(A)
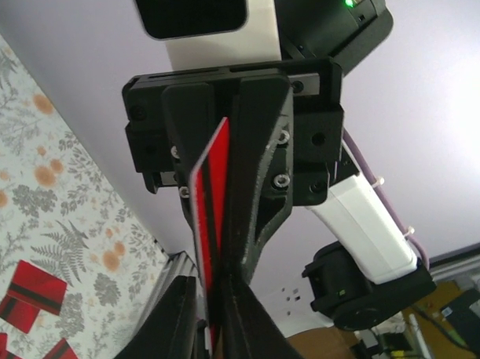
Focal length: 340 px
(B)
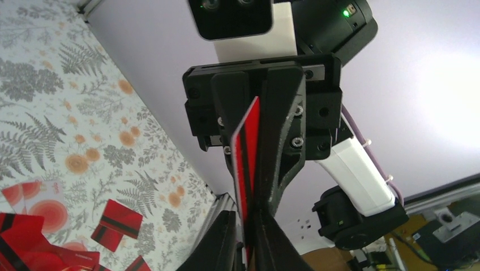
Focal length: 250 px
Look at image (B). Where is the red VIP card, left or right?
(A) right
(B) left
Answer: B
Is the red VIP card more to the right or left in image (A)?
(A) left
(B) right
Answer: A
